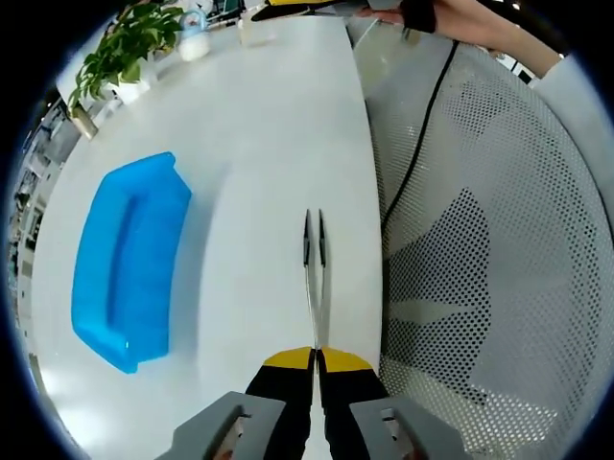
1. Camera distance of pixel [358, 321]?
144 millimeters
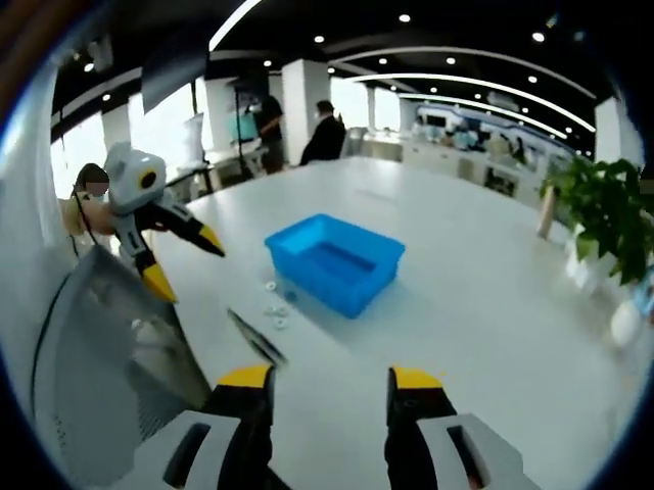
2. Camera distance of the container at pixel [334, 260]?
348 millimeters
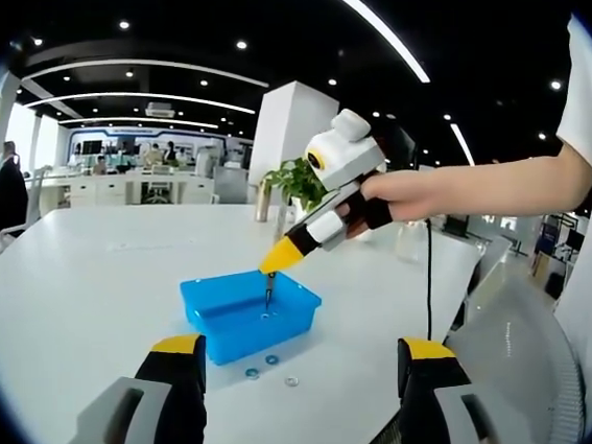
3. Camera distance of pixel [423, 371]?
63 millimeters
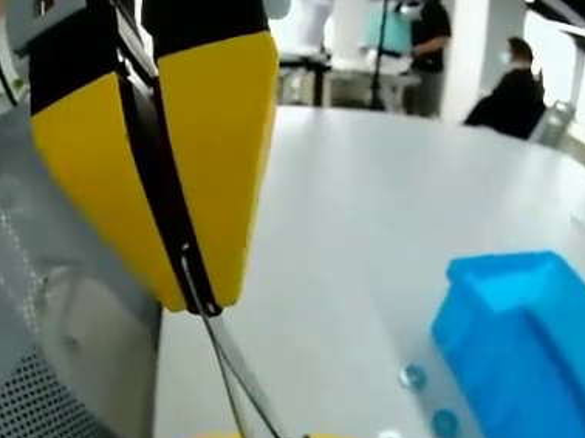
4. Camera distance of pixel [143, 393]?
163 millimeters
